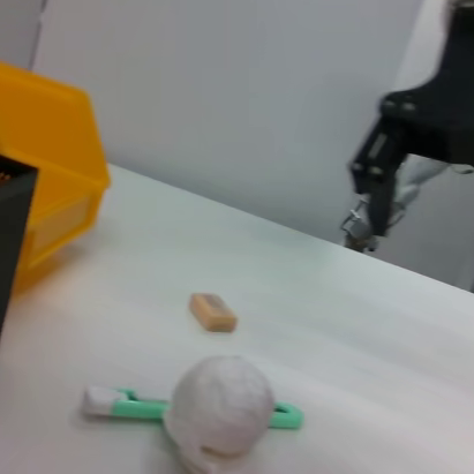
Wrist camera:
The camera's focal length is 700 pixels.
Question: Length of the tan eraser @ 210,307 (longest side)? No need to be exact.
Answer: Around 3 centimeters

